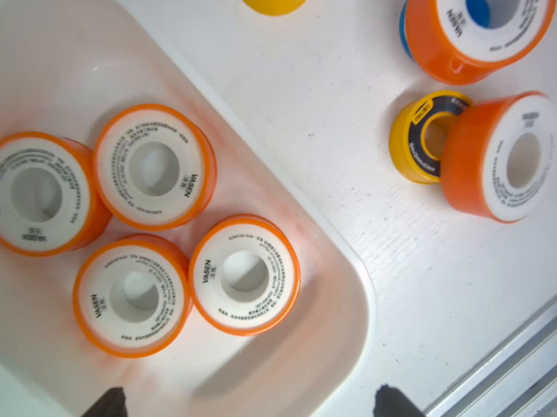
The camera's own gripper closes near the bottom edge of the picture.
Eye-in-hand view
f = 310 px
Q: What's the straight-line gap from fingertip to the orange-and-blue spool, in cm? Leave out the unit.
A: 21.7
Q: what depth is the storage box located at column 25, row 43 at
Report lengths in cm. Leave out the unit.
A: 16.3
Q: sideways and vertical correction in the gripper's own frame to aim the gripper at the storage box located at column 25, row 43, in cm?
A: 12.5 left, 9.6 up
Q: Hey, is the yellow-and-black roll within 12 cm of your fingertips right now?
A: Nope.
